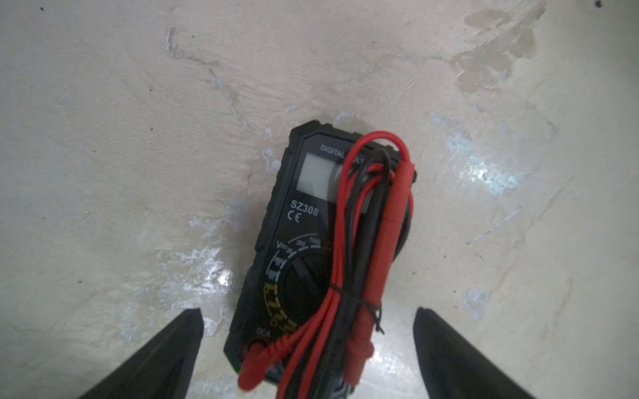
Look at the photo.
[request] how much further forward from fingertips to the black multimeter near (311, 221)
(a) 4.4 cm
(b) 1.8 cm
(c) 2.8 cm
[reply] (c)
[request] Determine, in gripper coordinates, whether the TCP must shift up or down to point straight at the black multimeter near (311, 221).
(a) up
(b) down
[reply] (a)
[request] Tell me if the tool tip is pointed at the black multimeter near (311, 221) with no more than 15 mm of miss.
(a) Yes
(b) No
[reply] (b)
